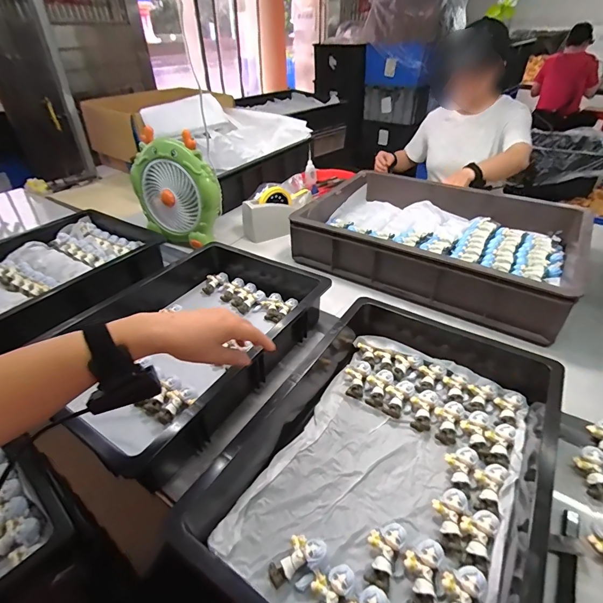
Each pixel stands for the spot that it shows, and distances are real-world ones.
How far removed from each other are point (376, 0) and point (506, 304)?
80.81 inches

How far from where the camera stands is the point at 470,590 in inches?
13.23

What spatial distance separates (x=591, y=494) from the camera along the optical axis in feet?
1.378

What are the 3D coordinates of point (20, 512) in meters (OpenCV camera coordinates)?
(-0.385, 0.290, 0.495)

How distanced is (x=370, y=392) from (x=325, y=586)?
0.813 feet

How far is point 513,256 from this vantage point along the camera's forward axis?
738 mm

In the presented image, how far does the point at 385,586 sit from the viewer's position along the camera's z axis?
1.141 feet

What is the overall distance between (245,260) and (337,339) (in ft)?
1.113

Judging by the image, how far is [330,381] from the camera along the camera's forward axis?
22.00 inches

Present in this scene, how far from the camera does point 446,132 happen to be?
122.1 cm

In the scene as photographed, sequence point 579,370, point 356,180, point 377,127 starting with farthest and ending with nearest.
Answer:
point 377,127, point 356,180, point 579,370

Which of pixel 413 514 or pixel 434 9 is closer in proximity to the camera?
pixel 413 514

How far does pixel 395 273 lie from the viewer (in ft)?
2.442

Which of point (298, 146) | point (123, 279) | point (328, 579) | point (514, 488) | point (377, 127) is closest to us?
point (328, 579)

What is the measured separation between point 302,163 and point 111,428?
3.473 feet

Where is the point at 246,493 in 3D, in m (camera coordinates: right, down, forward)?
(-0.064, 0.224, 0.422)

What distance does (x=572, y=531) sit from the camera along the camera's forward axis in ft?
1.291

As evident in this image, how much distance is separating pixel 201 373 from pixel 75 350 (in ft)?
0.890

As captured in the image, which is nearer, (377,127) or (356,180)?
(356,180)

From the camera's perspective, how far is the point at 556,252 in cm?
74.2

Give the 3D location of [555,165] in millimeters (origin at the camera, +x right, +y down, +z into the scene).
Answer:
(1150, -616, 1636)

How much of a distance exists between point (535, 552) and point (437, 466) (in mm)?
147

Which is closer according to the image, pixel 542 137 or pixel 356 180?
pixel 356 180
